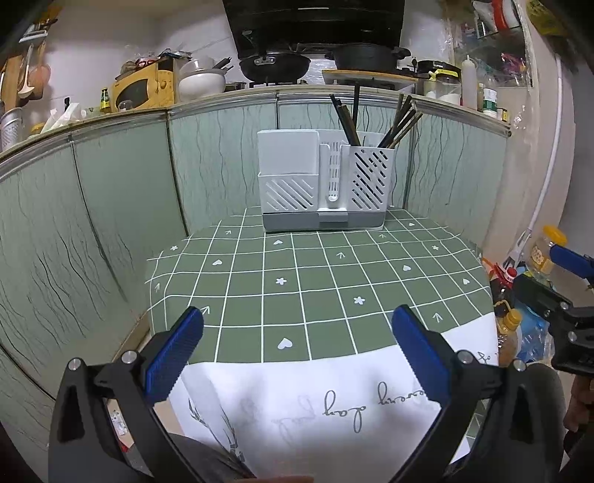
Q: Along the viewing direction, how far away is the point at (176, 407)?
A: Estimated at 151 mm.
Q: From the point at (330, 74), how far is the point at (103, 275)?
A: My estimate is 1084 mm.
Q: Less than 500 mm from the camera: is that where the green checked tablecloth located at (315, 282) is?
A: yes
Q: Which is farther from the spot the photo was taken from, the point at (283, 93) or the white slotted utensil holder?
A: The point at (283, 93) lies farther out.
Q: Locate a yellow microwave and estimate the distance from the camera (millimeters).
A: (145, 85), 733 mm
